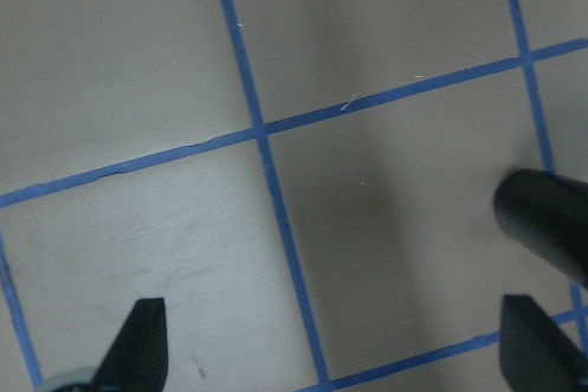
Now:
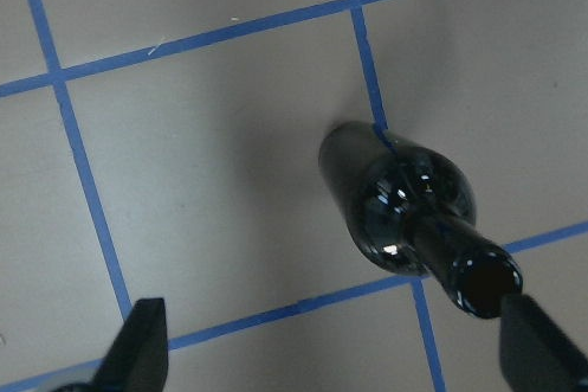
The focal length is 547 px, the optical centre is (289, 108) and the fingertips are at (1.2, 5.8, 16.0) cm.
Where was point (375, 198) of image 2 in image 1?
out of view
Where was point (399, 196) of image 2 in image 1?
out of view
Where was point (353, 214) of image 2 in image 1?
[576, 259]
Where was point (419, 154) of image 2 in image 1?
out of view
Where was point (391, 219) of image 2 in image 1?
out of view
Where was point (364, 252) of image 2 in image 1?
out of view
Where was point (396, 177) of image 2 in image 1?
out of view
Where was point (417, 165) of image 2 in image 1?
out of view
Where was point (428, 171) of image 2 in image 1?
out of view
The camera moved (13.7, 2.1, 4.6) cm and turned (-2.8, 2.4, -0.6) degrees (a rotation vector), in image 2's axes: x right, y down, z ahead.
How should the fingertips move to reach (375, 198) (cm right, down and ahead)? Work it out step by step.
Same point in image 1: out of view, so can't triangulate
Depth by eye ≈ 29.5 cm
Right of the camera = (x - centre x) · depth / focal length = (375 - 289) · 29.5 / 547 = 4.6 cm
Down from the camera = (y - centre y) · depth / focal length = (198 - 108) · 29.5 / 547 = 4.9 cm
From the fingertips = (right, down, depth) - fingertips = (4.6, 4.9, 29.5) - (1.2, 5.8, 16.0) = (3.4, -0.9, 13.5) cm
Between the fingers? no
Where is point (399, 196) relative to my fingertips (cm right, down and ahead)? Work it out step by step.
Same point in image 1: out of view, so can't triangulate
Depth by eye ≈ 28.8 cm
Right of the camera = (x - centre x) · depth / focal length = (399 - 289) · 28.8 / 547 = 5.8 cm
Down from the camera = (y - centre y) · depth / focal length = (196 - 108) · 28.8 / 547 = 4.6 cm
From the fingertips = (right, down, depth) - fingertips = (5.8, 4.6, 28.8) - (1.2, 5.8, 16.0) = (4.6, -1.2, 12.8) cm
Between the fingers? no
